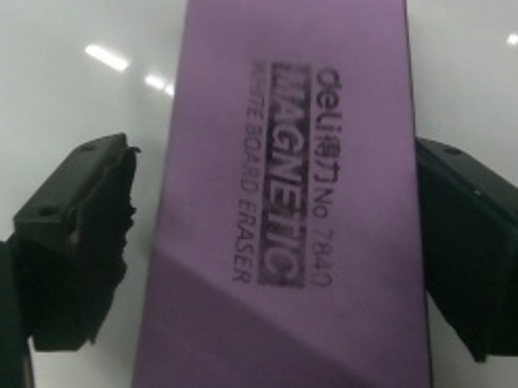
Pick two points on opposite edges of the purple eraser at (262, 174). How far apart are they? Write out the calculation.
True size: about 4.7 cm
Edges: (166, 174), (416, 174)
Apparent size = 416 - 166 = 250 px
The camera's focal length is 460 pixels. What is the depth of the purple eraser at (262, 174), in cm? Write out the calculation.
Distance from the camera = focal length * true size / apparent size = 460 * 4.7 / 250 = 8.6 cm
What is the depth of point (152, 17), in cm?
14.1
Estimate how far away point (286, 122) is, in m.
0.10
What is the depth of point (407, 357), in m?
0.08
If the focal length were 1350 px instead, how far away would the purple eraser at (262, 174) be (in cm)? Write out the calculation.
Distance from the camera = focal length * true size / apparent size = 1350 * 4.7 / 250 = 25.4 cm
